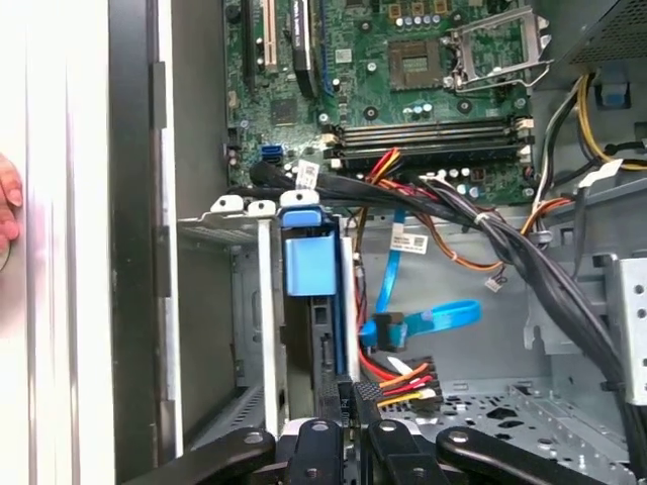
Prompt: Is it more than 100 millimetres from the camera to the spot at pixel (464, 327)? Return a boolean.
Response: true

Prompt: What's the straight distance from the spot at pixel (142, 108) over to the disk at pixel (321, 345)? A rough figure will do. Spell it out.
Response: one hundred thirty-three millimetres

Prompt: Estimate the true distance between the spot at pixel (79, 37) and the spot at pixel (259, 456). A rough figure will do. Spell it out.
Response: four hundred twenty-eight millimetres

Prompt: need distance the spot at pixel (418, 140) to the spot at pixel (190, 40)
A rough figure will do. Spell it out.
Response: one hundred seventy-five millimetres

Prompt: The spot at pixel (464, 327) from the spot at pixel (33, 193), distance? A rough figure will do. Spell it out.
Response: four hundred four millimetres

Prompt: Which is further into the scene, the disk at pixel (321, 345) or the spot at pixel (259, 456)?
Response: the disk at pixel (321, 345)

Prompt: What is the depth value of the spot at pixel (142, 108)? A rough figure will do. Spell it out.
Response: one hundred seventy-six millimetres

